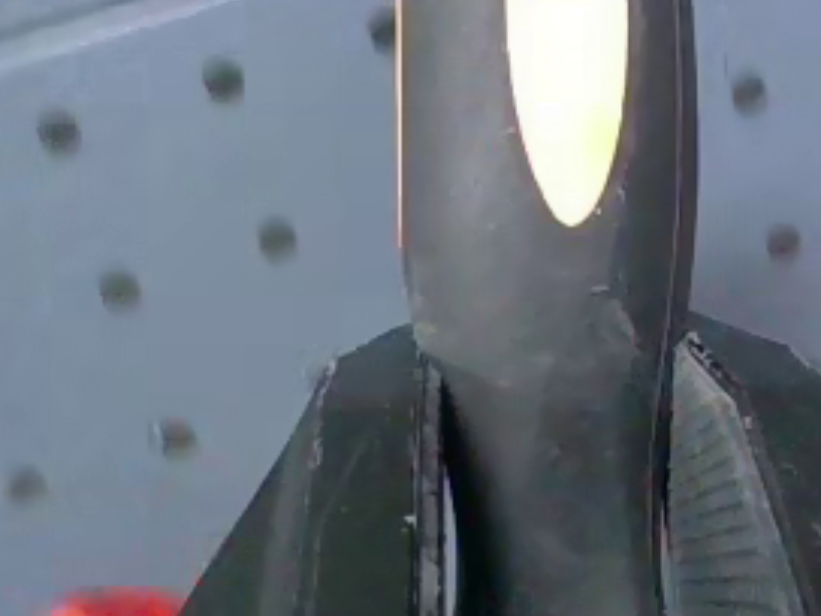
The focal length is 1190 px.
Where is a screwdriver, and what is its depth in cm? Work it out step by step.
Pixel: (550, 249)
Edges: (416, 333), (684, 330)
Size in pixels = sqrt((684 - 416)^2 + (333 - 330)^2) = 268 px
Physical size ≈ 2.1 cm
Depth = focal length * physical size / size in pixels = 1190 * 2.1 / 268 = 9.3 cm
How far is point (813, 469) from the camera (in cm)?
7.6
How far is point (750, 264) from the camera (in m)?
0.202
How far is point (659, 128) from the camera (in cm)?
9.1
